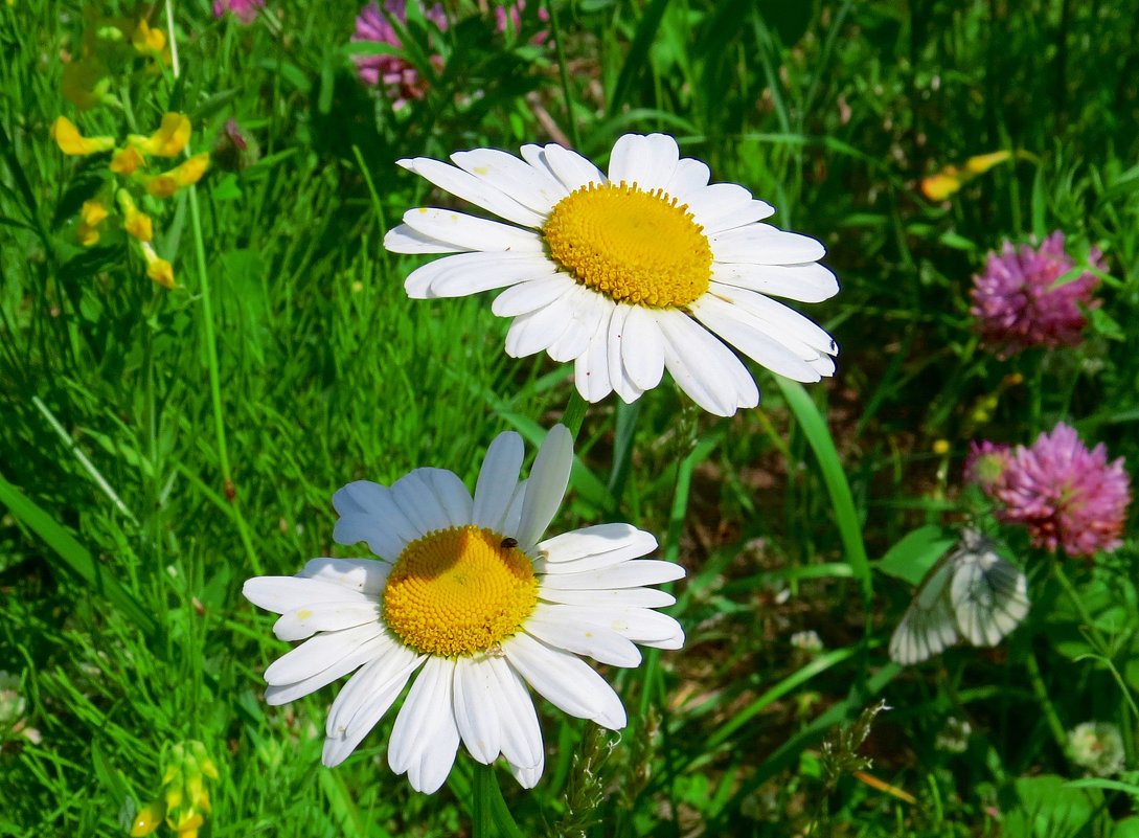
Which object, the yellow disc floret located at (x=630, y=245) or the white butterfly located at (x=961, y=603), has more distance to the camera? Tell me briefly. Farther: the white butterfly
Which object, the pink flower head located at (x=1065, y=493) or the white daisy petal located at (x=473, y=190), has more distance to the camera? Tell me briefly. Farther: the pink flower head
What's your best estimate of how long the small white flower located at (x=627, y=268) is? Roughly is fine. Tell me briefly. 0.05 m end to end.
